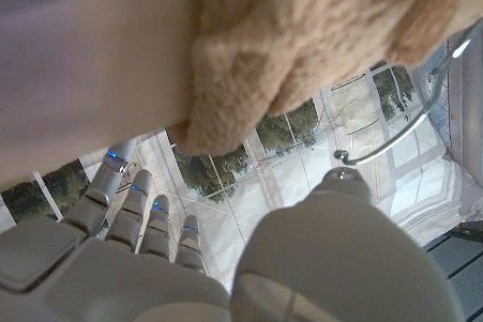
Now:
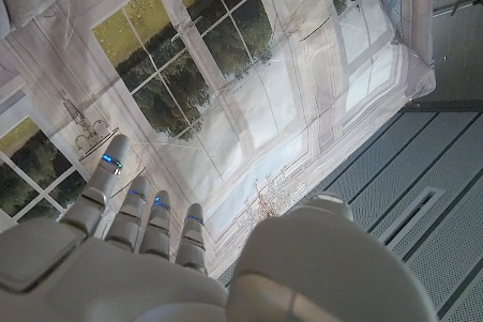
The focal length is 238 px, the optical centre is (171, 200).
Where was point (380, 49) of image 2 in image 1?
[430, 161]
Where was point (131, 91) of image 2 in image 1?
[171, 144]
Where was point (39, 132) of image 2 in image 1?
[76, 160]
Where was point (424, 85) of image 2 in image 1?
[480, 208]
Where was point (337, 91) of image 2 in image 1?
[383, 192]
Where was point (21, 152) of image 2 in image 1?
[54, 175]
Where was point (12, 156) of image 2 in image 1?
[44, 176]
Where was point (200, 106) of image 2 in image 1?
[237, 173]
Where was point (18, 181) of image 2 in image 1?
[42, 201]
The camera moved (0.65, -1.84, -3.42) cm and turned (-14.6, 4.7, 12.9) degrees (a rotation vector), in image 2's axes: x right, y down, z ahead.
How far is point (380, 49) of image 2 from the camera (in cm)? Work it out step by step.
In image 1: (430, 161)
Lens distortion: small, but non-square pixels can throw off triangulation
Depth: about 66.6 cm
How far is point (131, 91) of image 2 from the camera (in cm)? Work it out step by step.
In image 1: (171, 144)
Lens distortion: small, but non-square pixels can throw off triangulation
Depth: about 51.2 cm
